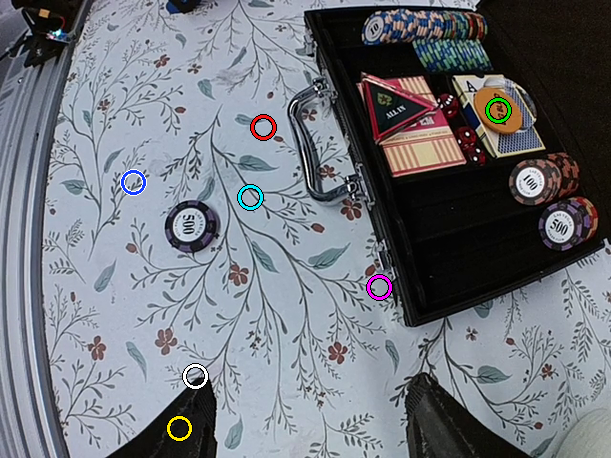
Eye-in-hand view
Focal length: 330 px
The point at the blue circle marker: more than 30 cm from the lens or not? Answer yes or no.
No
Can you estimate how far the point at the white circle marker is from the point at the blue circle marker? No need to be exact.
17 cm
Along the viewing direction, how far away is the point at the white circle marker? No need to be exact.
20 cm
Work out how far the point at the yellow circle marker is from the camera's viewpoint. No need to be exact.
7 cm
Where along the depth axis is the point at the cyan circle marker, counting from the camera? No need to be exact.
25 cm
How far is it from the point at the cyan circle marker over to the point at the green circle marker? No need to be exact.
22 cm
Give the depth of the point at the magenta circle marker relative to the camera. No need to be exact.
22 cm
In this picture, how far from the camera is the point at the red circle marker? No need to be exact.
27 cm
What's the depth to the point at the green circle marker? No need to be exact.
23 cm
